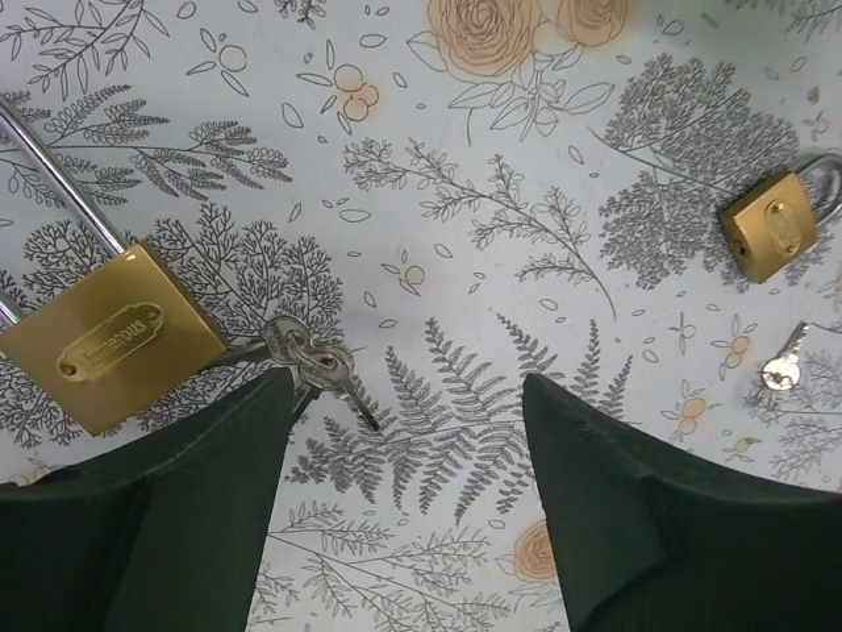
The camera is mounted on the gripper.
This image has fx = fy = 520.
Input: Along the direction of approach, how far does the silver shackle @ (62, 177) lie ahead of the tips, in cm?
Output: 5.4 cm
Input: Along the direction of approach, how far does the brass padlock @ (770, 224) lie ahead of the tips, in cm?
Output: 8.4 cm
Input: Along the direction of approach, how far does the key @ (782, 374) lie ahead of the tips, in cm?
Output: 5.9 cm
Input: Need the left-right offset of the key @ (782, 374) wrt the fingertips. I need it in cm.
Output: 18.3 cm to the right
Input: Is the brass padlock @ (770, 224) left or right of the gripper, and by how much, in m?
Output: 0.149 m to the right
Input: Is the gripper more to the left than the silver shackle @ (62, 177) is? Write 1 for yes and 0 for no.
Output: 0
